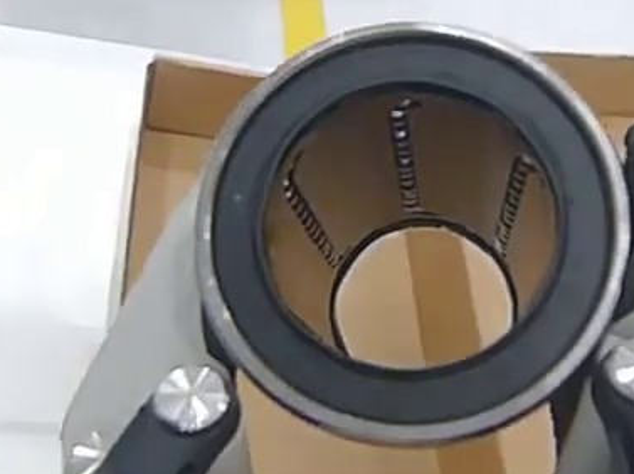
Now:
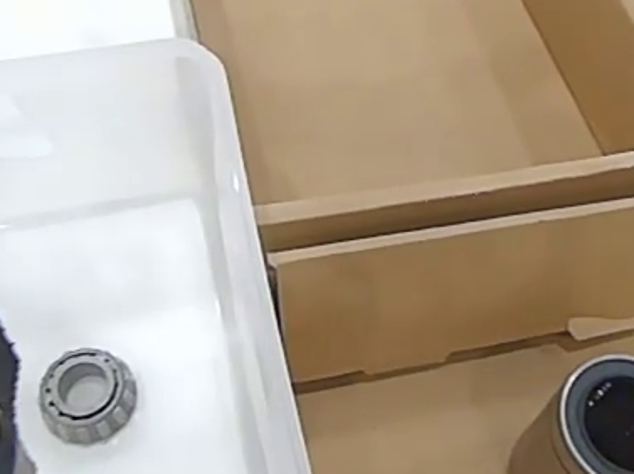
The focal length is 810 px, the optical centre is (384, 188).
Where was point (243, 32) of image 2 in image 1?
hidden
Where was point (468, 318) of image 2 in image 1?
out of view
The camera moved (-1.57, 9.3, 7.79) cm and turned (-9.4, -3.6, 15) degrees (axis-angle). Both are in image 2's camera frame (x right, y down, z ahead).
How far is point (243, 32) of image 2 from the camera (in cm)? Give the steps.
In image 1: hidden, so can't triangulate
Depth ≈ 45.6 cm
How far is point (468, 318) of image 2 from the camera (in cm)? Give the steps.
In image 1: out of view, so can't triangulate
Depth ≈ 33.9 cm
